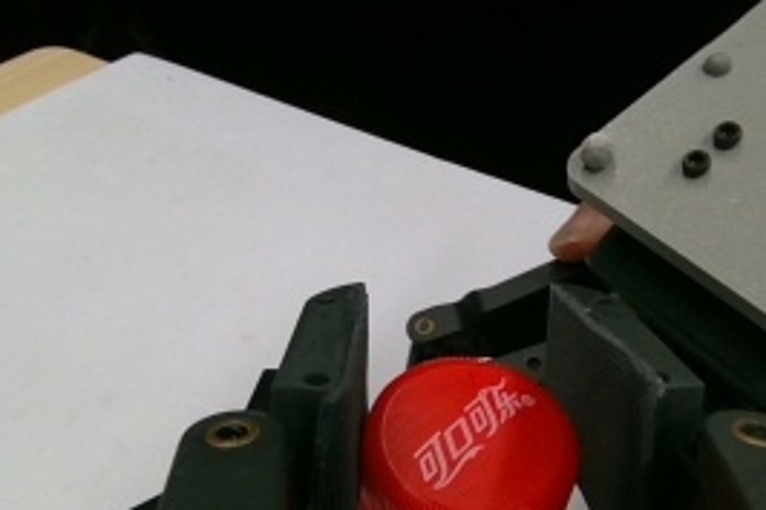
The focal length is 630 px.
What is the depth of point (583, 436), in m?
0.101
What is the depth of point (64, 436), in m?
0.298
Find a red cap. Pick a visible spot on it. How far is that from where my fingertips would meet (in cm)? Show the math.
Where the fingertips would meet: pixel (468, 373), depth ~ 11.4 cm
Red cap: pixel (467, 468), depth ~ 9.1 cm
Forward = object depth - fingertip depth = 9.1 - 11.4 = -2.3 cm
Right of the fingertips ~ -0.2 cm
Down from the fingertips ~ 1.2 cm
Total distance = sqrt(forward**2 + right**2 + down**2) = sqrt((-2.3)**2 + (-0.2)**2 + 1.2**2) = 2.6 cm
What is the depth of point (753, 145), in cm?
12.7
